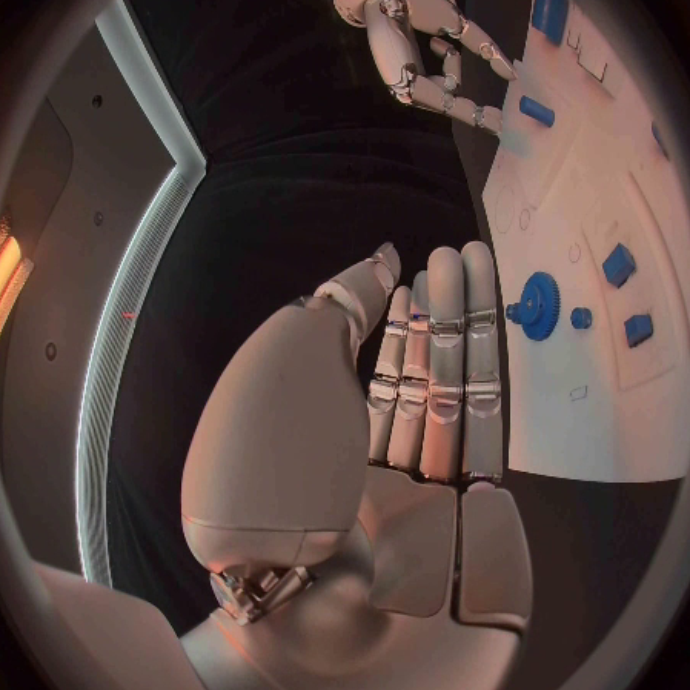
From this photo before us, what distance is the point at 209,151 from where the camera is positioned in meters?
1.22

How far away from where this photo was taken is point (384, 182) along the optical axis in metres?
0.73

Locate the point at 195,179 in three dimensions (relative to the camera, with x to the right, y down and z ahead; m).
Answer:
(-1.214, -1.077, 1.230)

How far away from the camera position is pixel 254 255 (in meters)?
0.80

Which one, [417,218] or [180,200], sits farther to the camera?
[180,200]

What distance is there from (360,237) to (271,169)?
0.68 meters

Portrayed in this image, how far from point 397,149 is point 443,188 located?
0.28m

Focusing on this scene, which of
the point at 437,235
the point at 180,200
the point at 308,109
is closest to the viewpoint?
the point at 437,235

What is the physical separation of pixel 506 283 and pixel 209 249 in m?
1.18

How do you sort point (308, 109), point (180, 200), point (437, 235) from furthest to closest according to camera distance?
point (180, 200), point (308, 109), point (437, 235)

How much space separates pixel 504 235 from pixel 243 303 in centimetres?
81.9

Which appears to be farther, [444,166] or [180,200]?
[180,200]

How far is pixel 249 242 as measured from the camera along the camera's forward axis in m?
0.83

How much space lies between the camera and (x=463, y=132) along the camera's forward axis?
14.97 inches

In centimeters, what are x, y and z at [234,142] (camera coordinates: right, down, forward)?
(-81.1, -118.6, 111.9)

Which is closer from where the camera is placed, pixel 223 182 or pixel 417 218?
pixel 417 218

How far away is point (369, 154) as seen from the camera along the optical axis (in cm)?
78.8

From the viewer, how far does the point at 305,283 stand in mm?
703

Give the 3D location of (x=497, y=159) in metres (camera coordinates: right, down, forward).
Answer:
(0.250, -0.244, 0.234)

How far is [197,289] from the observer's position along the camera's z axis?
85.4 cm

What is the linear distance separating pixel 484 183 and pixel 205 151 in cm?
202.5

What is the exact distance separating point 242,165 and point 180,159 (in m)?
0.82

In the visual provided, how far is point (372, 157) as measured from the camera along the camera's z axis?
77.9 centimetres
